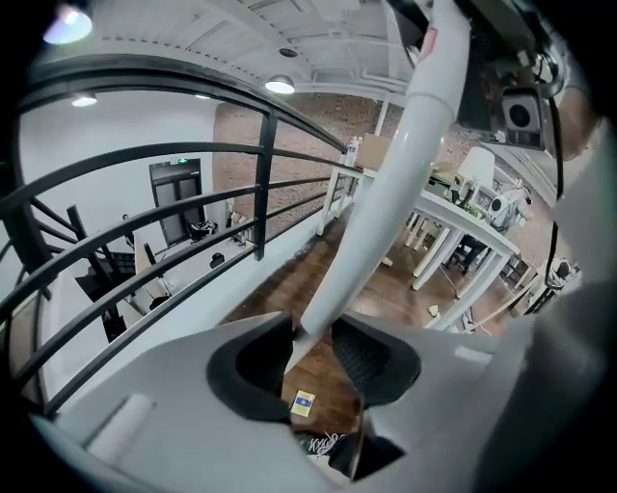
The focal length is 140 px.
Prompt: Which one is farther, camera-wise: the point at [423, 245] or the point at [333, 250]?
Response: the point at [423, 245]

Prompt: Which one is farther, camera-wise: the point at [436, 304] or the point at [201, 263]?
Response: the point at [201, 263]

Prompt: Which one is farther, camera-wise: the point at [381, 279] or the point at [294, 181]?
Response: the point at [381, 279]

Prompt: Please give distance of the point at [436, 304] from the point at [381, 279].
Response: 0.57 m

